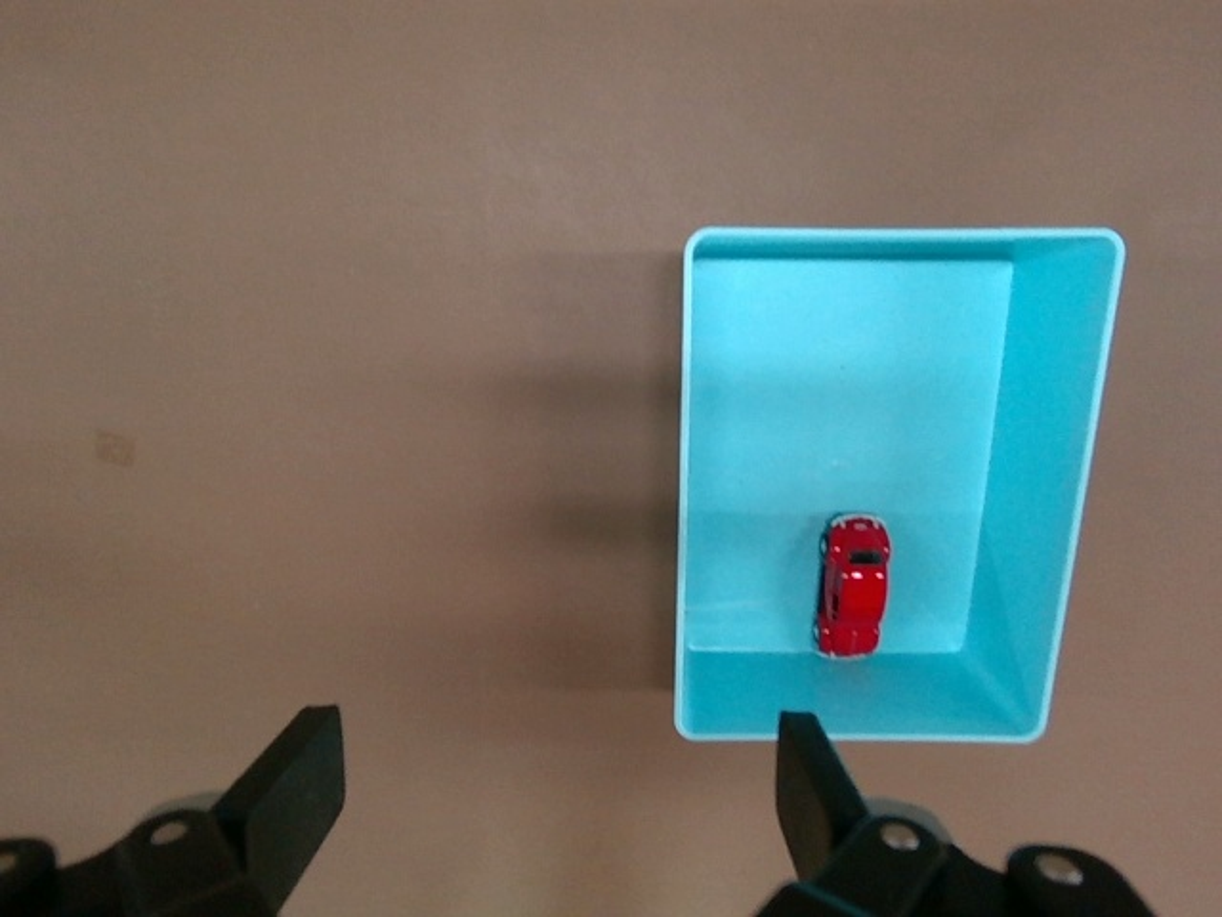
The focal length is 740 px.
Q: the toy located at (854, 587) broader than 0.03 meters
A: Yes.
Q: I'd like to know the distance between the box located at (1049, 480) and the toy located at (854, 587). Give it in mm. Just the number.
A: 143
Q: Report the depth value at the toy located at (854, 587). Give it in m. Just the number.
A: 0.521
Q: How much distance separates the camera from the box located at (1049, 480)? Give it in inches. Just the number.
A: 18.3
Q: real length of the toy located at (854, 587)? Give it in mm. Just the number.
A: 108
